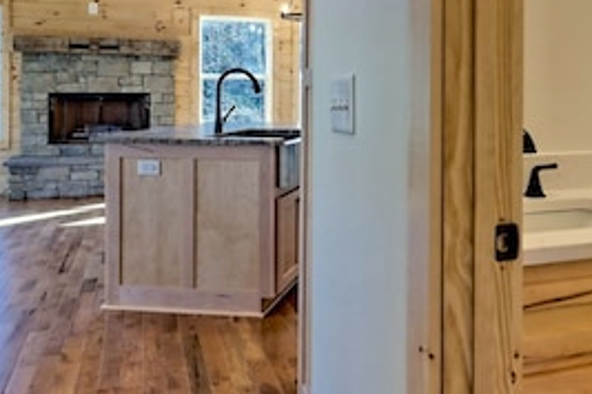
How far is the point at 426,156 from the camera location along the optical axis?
893 millimetres

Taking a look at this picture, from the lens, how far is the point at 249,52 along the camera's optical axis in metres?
7.73

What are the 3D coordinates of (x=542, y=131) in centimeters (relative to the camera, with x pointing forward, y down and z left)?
(173, -19, -72)

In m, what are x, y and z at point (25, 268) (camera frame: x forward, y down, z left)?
(4.51, 0.41, 1.68)

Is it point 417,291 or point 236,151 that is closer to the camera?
point 417,291

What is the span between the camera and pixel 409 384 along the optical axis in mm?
1014

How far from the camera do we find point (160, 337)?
327 cm

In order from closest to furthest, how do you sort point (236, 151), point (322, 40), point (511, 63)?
point (511, 63) → point (322, 40) → point (236, 151)

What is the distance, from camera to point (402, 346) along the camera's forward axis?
3.52 feet

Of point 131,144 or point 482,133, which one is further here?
point 131,144

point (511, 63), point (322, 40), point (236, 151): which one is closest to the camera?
point (511, 63)

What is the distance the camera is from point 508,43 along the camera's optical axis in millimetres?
861

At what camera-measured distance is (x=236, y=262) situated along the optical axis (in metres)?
3.53

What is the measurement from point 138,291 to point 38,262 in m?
1.33

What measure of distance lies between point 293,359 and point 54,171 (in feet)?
16.8

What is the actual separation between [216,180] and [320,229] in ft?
6.25

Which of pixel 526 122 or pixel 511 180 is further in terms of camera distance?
pixel 526 122

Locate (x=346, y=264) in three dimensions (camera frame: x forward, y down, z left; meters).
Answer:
(1.39, 0.14, -0.12)

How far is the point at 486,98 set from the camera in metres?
0.87

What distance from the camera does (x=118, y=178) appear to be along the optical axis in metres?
3.61

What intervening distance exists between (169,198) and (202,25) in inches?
179

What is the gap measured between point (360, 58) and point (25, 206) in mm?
6236

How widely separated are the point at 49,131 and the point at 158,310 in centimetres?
439
